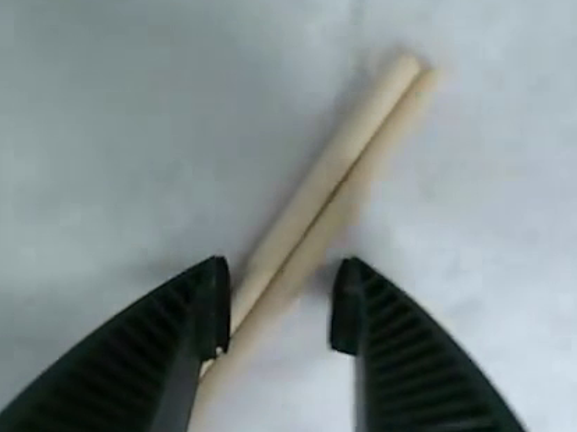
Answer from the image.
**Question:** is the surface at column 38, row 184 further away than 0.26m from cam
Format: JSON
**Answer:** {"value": false}

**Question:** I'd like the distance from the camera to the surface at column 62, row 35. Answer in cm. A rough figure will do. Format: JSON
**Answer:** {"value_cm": 11}

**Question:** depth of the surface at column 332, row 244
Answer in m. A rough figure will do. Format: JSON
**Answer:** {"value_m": 0.13}

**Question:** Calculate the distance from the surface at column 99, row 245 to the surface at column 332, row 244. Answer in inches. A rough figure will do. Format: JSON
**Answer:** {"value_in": 2}

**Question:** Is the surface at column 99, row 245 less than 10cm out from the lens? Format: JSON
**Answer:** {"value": false}

